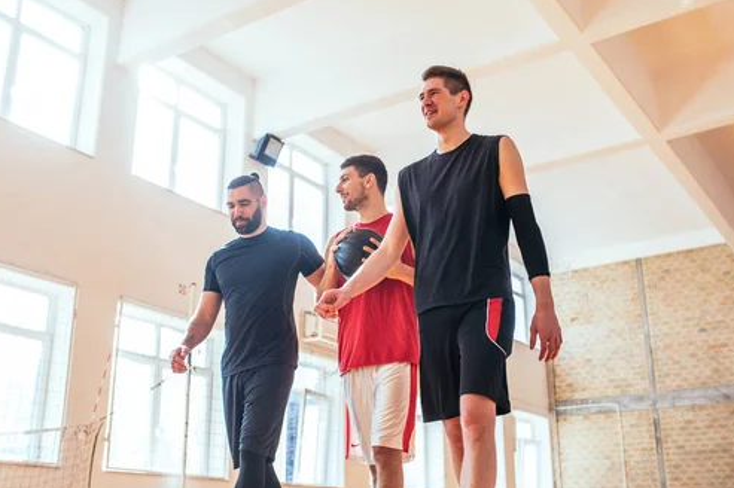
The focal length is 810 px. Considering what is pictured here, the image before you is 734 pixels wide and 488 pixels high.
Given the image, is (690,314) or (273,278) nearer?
(273,278)

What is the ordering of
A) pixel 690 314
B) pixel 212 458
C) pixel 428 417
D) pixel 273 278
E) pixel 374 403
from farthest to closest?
pixel 690 314 → pixel 212 458 → pixel 273 278 → pixel 374 403 → pixel 428 417

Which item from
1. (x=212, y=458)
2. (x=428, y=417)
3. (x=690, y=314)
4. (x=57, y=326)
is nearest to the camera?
(x=428, y=417)

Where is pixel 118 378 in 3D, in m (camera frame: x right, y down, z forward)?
(-2.12, 1.15, 6.91)

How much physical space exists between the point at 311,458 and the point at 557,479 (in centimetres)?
666

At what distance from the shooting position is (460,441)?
251 cm

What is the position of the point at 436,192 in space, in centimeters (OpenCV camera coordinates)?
(23, -17, 273)

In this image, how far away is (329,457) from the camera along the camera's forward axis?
939cm

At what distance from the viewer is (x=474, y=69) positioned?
7.90m

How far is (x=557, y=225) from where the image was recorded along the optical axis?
13673 mm

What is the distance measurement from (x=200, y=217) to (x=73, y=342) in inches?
81.6

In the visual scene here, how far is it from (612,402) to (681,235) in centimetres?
307

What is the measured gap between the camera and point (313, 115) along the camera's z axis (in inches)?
344

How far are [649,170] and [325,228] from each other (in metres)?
4.73

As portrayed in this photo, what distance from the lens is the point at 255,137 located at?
9066 mm

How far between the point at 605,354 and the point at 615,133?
5.70 m

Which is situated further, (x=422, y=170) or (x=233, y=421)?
(x=233, y=421)

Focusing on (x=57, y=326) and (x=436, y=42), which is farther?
(x=436, y=42)

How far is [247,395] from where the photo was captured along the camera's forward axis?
354 centimetres

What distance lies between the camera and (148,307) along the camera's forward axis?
23.7 feet

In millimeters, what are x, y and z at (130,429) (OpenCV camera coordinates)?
(-2021, 1583, 6907)

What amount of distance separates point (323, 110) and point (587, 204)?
5765 mm

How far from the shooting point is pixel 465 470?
228 centimetres
